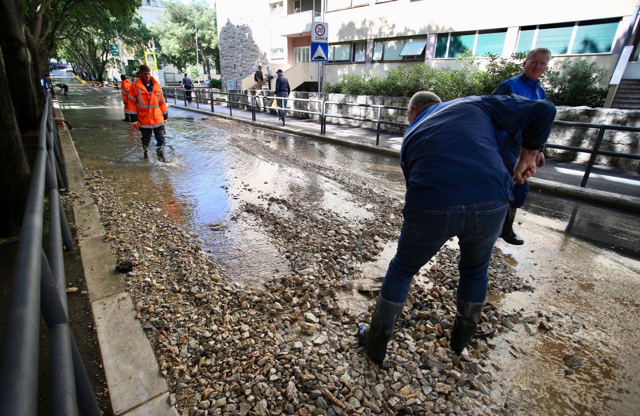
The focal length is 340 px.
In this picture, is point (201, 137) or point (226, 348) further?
point (201, 137)

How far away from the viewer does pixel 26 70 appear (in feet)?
28.1

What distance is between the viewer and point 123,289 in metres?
2.97

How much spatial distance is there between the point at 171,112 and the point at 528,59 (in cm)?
1847

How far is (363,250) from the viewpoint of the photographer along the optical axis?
12.6 feet

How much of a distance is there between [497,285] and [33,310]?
349 cm

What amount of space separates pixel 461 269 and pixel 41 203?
2527 millimetres

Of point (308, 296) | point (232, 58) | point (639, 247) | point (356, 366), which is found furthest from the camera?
point (232, 58)

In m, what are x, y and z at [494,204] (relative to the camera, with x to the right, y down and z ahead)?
(0.99, -0.02, 1.93)

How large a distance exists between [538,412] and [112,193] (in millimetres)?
6014

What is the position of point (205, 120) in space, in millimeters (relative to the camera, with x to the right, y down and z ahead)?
(-5143, -3936, 15273)

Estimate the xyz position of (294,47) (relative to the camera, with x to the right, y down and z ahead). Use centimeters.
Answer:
(-220, -1375, 2895)

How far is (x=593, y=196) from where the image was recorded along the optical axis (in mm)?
5898

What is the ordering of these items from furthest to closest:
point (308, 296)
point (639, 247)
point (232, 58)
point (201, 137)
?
point (232, 58), point (201, 137), point (639, 247), point (308, 296)

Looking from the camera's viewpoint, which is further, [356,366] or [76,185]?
[76,185]

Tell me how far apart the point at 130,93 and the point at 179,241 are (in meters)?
4.81

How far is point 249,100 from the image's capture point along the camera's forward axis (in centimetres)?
2002

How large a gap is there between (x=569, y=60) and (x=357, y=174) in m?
12.4

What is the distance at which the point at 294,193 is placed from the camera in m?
5.71

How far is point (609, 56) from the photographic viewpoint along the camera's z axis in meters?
13.1

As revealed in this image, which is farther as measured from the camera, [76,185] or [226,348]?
[76,185]

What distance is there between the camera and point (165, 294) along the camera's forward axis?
295 centimetres

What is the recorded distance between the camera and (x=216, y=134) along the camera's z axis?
11648 mm
